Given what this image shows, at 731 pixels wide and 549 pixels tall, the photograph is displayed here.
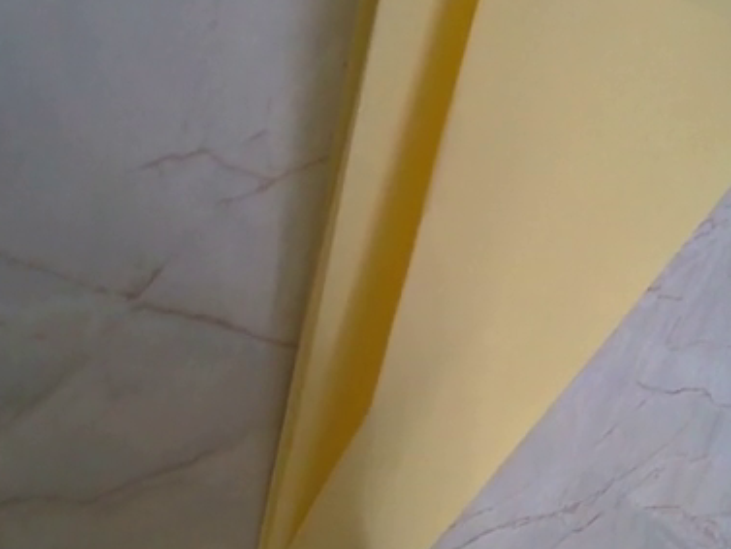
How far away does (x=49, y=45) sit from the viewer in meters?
0.049

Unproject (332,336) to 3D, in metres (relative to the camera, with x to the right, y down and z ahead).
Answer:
(-0.003, 0.006, 0.074)

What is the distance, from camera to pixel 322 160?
0.066 m

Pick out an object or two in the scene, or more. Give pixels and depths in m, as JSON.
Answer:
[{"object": "folded layers", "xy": [602, 169], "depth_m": 0.096}]

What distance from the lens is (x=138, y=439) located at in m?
0.062

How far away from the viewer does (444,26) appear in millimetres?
71

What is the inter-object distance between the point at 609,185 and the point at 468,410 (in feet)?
0.111

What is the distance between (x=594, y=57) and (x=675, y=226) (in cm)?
3.5

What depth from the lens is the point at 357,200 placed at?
71mm

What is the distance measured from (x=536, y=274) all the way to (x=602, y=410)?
3.3 centimetres

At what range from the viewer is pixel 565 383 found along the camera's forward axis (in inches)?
4.15

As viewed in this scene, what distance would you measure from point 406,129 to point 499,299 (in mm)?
27

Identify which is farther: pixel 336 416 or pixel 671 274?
pixel 671 274

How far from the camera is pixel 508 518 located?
0.107 metres

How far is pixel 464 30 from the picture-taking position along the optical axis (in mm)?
73

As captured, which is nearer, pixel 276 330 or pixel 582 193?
pixel 276 330

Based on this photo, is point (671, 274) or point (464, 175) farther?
point (671, 274)

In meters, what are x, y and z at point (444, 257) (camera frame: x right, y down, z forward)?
(0.008, -0.002, 0.082)
